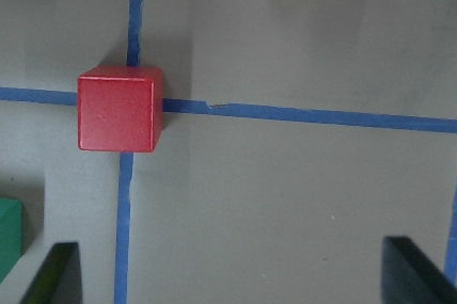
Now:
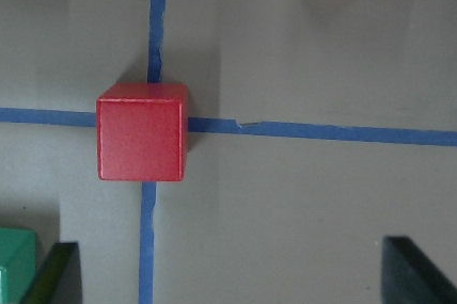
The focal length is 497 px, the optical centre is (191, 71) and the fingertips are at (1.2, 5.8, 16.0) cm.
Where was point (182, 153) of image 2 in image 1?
[153, 126]
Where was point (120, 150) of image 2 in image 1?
[98, 123]
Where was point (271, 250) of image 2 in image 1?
[237, 221]
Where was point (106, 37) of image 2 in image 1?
[89, 24]
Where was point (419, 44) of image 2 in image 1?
[371, 35]
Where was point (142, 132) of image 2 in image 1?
[118, 107]
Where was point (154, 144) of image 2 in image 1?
[129, 118]
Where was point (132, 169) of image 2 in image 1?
[109, 140]
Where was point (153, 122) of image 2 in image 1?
[128, 98]
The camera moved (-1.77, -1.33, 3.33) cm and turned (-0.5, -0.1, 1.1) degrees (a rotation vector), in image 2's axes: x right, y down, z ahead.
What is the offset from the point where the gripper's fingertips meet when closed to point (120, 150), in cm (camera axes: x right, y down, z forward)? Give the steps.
Match in image 1: (98, 123)
Lens distortion: small
Corrected for the turn = (98, 123) rotated by (0.5, 0.1, -1.1) degrees = (100, 120)
Shift in y = 120 - 150 = -30 px
Pixels from centre = 120 - 71 = 49 px
Depth = (focal length * move down - pixels from centre * move ahead) / shift = (497 * (-1.33) - 49 * 3.33) / (-30) = (-661.01 - 163.17) / (-30) = -824.18 / (-30) = 27.5 cm
Right of the camera = (x - centre x) * depth / focal length = (120 - 191) * 27.5 / 497 = -3.9 cm
Down from the camera = (y - centre y) * depth / focal length = (150 - 71) * 27.5 / 497 = 4.4 cm
From the fingertips = (right, down, depth) - fingertips = (-3.9, 4.4, 27.5) - (1.2, 5.8, 16.0) = (-5.1, -1.4, 11.5) cm
Between the fingers? no
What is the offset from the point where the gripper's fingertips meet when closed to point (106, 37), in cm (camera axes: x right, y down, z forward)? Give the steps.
Match in image 1: (89, 24)
Lens distortion: small
Corrected for the turn = (89, 24) rotated by (0.5, 0.1, -1.1) degrees = (89, 22)
Shift in x = 89 - 106 = -17 px
Pixels from centre = 89 - 191 = -102 px
Depth = (focal length * move right - pixels from centre * move ahead) / shift = (497 * (-1.77) - (-102) * 3.33) / (-17) = (-879.69 - (-339.66)) / (-17) = -540.03 / (-17) = 31.8 cm
Right of the camera = (x - centre x) * depth / focal length = (106 - 191) * 31.8 / 497 = -5.4 cm
Down from the camera = (y - centre y) * depth / focal length = (37 - 71) * 31.8 / 497 = -2.2 cm
From the fingertips = (right, down, depth) - fingertips = (-5.4, -2.2, 31.8) - (1.2, 5.8, 16.0) = (-6.6, -8.0, 15.8) cm
Between the fingers? no
